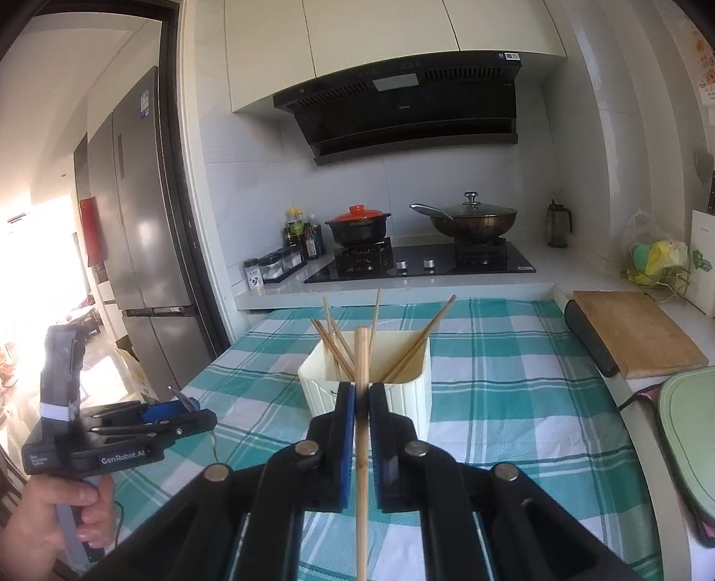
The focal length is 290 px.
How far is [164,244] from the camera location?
945 mm

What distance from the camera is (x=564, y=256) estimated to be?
848 millimetres

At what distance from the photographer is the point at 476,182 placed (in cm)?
113.3

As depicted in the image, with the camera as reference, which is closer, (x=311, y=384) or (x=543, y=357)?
(x=311, y=384)

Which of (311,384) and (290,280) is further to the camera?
(290,280)

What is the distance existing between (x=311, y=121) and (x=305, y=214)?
486 millimetres

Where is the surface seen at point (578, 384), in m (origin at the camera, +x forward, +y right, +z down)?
(0.371, 0.376, 0.152)

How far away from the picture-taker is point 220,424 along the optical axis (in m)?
0.446

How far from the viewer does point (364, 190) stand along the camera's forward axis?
4.265 feet

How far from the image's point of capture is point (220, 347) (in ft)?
3.329

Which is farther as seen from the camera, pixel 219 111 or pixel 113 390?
pixel 113 390

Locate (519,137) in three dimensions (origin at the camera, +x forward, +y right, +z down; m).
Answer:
(0.991, 0.690, -0.675)

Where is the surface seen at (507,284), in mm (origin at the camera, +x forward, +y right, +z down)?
(699, 394, -21)

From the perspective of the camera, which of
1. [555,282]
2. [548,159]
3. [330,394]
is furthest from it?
[548,159]

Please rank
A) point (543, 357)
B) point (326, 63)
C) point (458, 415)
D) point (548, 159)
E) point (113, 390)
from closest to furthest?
1. point (458, 415)
2. point (543, 357)
3. point (326, 63)
4. point (548, 159)
5. point (113, 390)

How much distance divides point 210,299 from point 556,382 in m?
1.022

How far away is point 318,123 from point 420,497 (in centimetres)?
126.6

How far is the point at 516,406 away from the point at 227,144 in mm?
1192

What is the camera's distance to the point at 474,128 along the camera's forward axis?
973 millimetres

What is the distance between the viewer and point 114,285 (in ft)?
4.061

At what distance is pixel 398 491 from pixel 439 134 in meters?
1.243

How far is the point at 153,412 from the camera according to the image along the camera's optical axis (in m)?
0.200

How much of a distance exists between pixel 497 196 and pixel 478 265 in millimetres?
475
